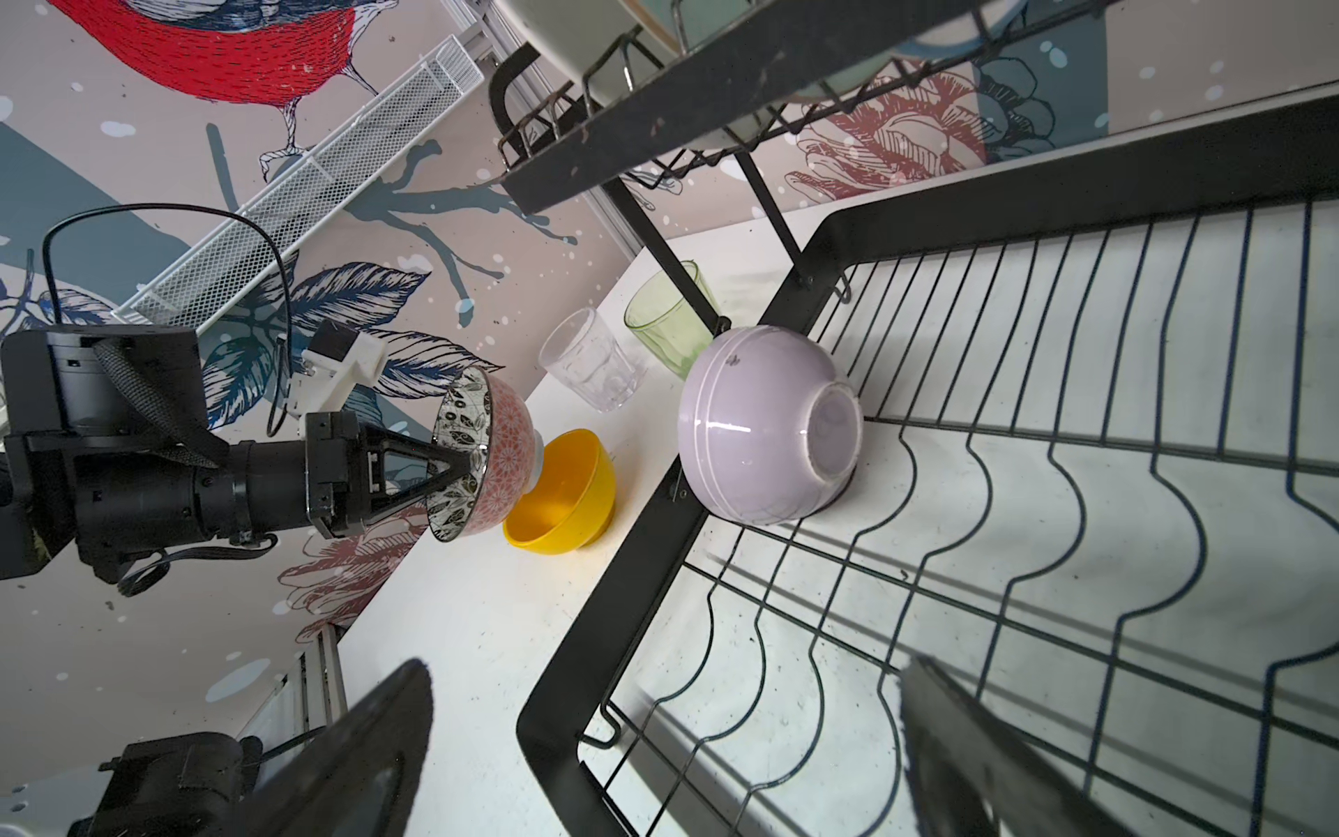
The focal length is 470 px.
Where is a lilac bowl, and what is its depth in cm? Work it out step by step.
Location: (769, 408)
Endpoints: (678, 425), (862, 425)
Size in pixels = 862 - 678 = 184 px
Physical size ≈ 9.9 cm
Depth = focal length × physical size / size in pixels = 470 × 9.9 / 184 = 25.3 cm
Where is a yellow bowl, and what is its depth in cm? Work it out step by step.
Location: (579, 503)
Endpoints: (540, 552), (600, 443)
Size in pixels = √((600 - 540)² + (552 - 443)²) = 124 px
Physical size ≈ 10.2 cm
Depth = focal length × physical size / size in pixels = 470 × 10.2 / 124 = 38.7 cm
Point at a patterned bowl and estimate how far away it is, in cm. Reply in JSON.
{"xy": [481, 425], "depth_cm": 35.6}
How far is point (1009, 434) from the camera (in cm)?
24.9
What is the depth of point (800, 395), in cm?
23.6
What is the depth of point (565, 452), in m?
0.45
